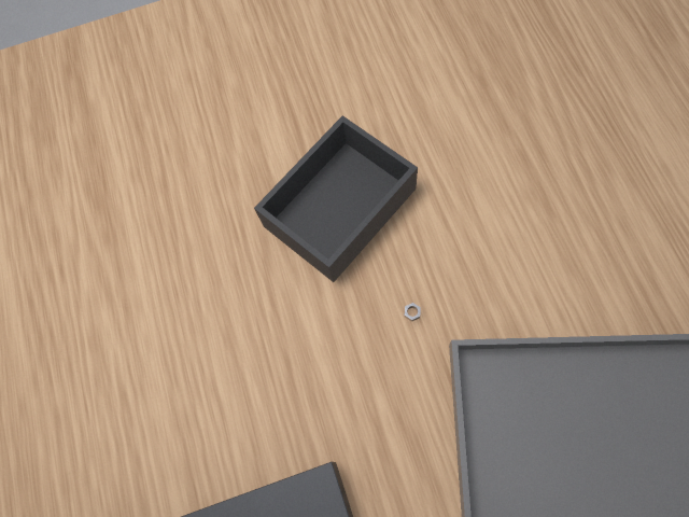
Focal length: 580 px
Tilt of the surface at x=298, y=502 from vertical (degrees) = 90 degrees
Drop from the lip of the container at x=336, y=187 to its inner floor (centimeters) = 2.7 cm
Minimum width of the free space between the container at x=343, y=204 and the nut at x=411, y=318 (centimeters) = 4.6 cm
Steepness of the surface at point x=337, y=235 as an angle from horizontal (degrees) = 0 degrees
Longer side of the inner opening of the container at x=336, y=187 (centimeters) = 7.8 cm
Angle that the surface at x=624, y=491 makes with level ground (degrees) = 0 degrees
